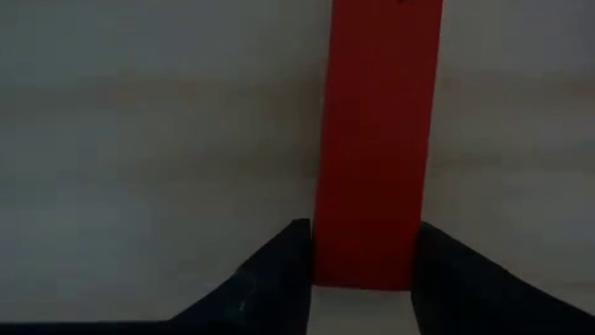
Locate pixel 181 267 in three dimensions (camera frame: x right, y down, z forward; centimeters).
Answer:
(-3.5, 3.0, 12.5)

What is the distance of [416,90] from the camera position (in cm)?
9.0

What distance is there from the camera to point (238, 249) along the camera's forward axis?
124mm

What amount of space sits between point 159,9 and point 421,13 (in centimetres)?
7.1

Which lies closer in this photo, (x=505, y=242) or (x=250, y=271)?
(x=250, y=271)

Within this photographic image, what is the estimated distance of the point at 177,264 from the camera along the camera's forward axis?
12.5 cm

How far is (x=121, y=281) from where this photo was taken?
127 mm

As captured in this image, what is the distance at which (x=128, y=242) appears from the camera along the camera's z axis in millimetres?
125

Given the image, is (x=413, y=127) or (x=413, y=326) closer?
(x=413, y=127)

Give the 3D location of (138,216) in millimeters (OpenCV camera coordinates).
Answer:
(-47, 15, 124)

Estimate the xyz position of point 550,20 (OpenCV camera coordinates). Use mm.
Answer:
(71, -41, 110)

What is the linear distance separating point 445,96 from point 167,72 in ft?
0.259

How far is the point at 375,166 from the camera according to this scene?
0.304ft

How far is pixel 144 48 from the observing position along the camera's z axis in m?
0.117

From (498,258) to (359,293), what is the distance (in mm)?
43

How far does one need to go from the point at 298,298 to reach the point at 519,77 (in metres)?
0.087

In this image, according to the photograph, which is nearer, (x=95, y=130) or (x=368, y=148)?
(x=368, y=148)

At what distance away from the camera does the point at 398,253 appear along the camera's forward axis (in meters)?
0.094

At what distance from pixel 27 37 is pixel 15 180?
4.1 cm

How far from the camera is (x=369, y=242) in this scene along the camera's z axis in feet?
0.311

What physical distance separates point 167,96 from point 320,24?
0.156 feet
